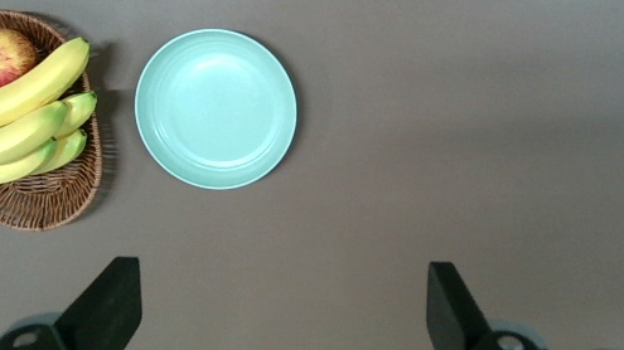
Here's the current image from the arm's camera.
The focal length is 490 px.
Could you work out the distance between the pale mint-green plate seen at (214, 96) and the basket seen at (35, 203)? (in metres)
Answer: Approx. 0.280 metres
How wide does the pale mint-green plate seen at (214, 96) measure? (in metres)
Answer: Approx. 0.198 metres
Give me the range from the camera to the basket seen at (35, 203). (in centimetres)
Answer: Approx. 63.7 centimetres
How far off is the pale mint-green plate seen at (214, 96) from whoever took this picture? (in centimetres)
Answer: Approx. 61.2 centimetres
